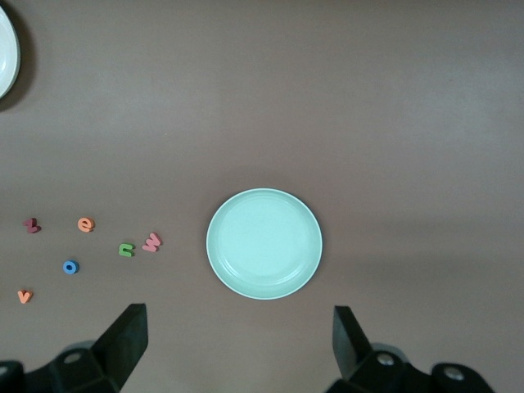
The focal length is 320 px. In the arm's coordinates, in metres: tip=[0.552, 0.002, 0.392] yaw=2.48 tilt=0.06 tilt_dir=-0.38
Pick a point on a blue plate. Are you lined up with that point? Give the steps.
Blue plate: at (264, 237)
Spot straight below the gripper: (268, 202)
Offset right in the picture ≈ -0.008 m
Offset up in the picture ≈ -0.063 m
Picture right, in the arm's axes = (cos(yaw), sin(yaw)) = (cos(2.48), sin(2.48)) = (-0.789, 0.614)
Picture up, in the arm's axes = (-sin(yaw), cos(yaw)) = (-0.614, -0.789)
Move = offset right × picture right + offset up × picture up = -0.008 × (-0.789, 0.614) + (-0.063) × (-0.614, -0.789) = (0.045, 0.045) m
Goal = tip + move = (0.552, 0.002) + (0.045, 0.045) = (0.597, 0.047) m
Length of the move = √(0.045² + 0.045²) = 0.064 m
Lined up (within 0.02 m)? 0.064 ≥ 0.02, so no
